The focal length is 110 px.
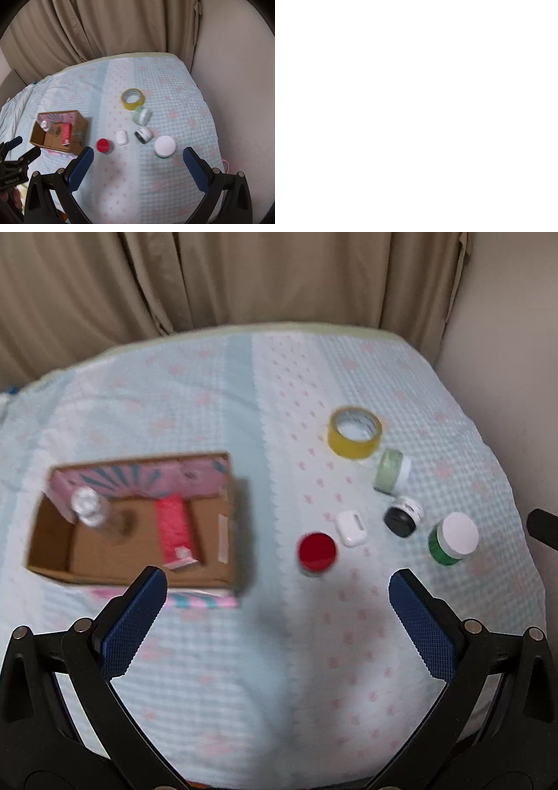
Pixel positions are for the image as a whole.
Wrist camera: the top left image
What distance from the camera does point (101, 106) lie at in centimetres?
44.9

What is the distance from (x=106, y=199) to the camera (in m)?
0.260

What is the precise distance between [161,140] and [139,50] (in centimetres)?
68.0

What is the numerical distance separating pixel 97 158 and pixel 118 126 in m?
0.145

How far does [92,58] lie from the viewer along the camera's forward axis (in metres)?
0.792

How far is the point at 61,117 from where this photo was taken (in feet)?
1.247

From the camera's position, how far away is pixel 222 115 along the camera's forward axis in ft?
1.469

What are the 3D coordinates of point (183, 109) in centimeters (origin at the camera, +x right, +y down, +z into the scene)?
(18.8, -2.7, 40.3)

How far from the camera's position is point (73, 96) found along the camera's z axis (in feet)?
1.650

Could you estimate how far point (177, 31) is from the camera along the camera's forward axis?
0.551 meters

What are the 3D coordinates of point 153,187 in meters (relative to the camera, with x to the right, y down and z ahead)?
(0.050, 0.224, 0.273)

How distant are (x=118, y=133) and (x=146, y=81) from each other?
289mm

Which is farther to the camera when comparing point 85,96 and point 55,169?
point 85,96

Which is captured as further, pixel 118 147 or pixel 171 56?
pixel 171 56

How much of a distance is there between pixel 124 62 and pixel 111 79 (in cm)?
17.3

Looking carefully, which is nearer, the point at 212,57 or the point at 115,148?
the point at 115,148

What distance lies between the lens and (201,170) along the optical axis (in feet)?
0.217
